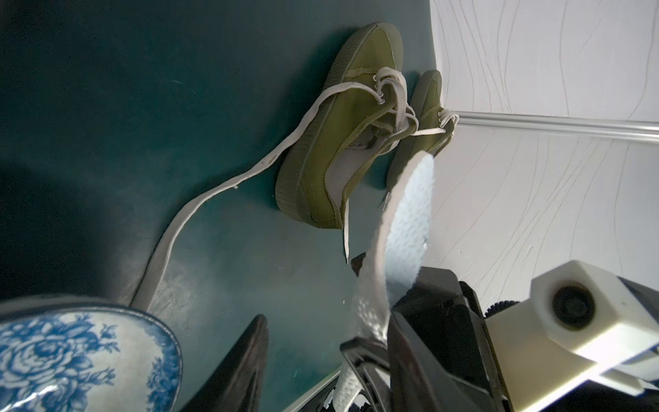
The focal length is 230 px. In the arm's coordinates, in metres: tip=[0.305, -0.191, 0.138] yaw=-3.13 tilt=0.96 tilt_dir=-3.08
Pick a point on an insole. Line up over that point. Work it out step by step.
Insole: pixel (410, 214)
Going straight down, the gripper lands at: (180, 232)
Gap right in the picture ~ 0.046 m
Gap up in the picture ~ 0.035 m
Picture right, in the arm's axes = (cos(yaw), sin(yaw)) = (cos(-3.13), sin(-3.13)) = (-1.000, -0.012)
Picture up, in the arm's axes = (-sin(yaw), cos(yaw)) = (0.012, -1.000)
Move = gap right * picture right + gap up * picture up = 0.046 * (-1.000, -0.012) + 0.035 * (0.012, -1.000) = (-0.046, -0.036) m
Goal = tip + move = (0.305, -0.191) + (-0.046, -0.036) = (0.259, -0.227) m
Distance to move = sqrt((-0.046)**2 + (-0.036)**2) = 0.058 m
Already lined up (within 0.02 m)? 0.058 >= 0.02, so no
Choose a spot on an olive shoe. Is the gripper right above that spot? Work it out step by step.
Olive shoe: pixel (331, 142)
Going straight down, the gripper lands at: (180, 232)
Gap right in the picture ~ 0.123 m
Gap up in the picture ~ 0.044 m
Picture right, in the arm's axes = (cos(yaw), sin(yaw)) = (cos(-3.13), sin(-3.13)) = (-1.000, -0.012)
Picture up, in the arm's axes = (-sin(yaw), cos(yaw)) = (0.012, -1.000)
Move = gap right * picture right + gap up * picture up = 0.123 * (-1.000, -0.012) + 0.044 * (0.012, -1.000) = (-0.122, -0.045) m
Goal = tip + move = (0.305, -0.191) + (-0.122, -0.045) = (0.183, -0.236) m
Distance to move = sqrt((-0.122)**2 + (-0.045)**2) = 0.130 m
Lined up (within 0.02 m)? 0.130 >= 0.02, so no
